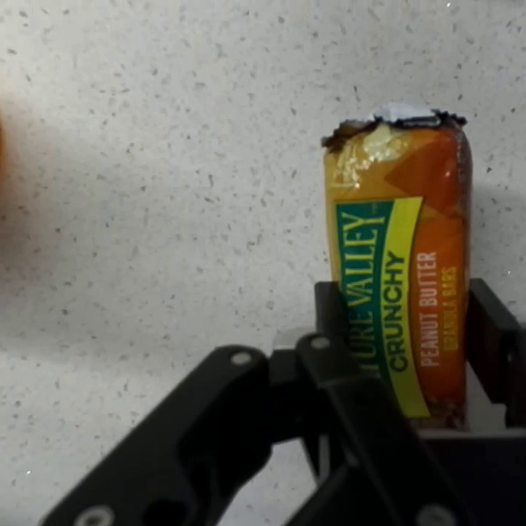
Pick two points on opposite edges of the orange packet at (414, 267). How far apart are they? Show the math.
Real size ≈ 3.8 cm
Endpoints: (331, 267), (468, 267)
Size in the image = 468 - 331 = 137 px
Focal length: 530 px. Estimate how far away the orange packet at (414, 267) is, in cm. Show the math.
Depth = focal length · real size / size in the image = 530 · 3.8 / 137 = 14.7 cm
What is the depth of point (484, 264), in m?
0.23
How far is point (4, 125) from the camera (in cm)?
22.7
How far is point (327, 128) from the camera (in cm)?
21.9
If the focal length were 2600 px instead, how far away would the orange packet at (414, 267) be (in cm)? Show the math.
Depth = focal length · real size / size in the image = 2600 · 3.8 / 137 = 72.1 cm
